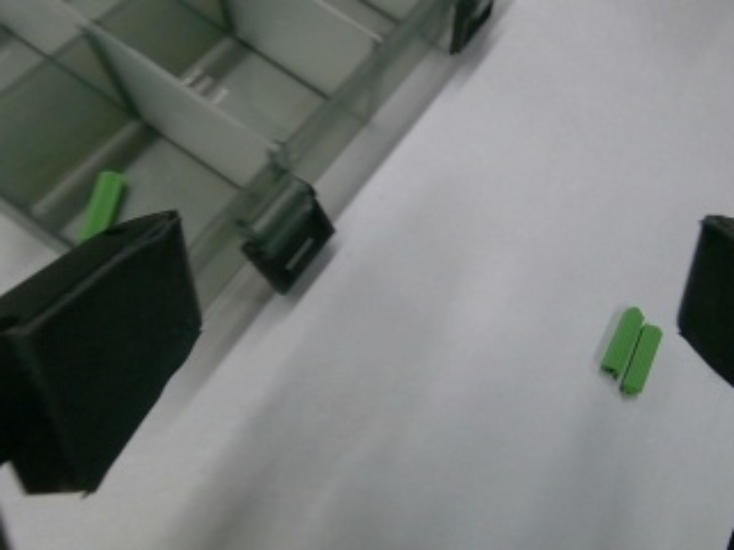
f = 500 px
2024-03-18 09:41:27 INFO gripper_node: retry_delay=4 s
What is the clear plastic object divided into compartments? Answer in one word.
Box
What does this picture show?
A gripper's black fingers are above a white surface with two small green pieces on it, next to a clear compartment box holding another green piece.
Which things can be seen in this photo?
A clear divided box with black latches, three small green pieces, a white surface and black gripper fingers.
How far apart are the spot at (620, 496) and the box @ (154, 104) in real space, point to point?
about 187 mm
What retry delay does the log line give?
4 s
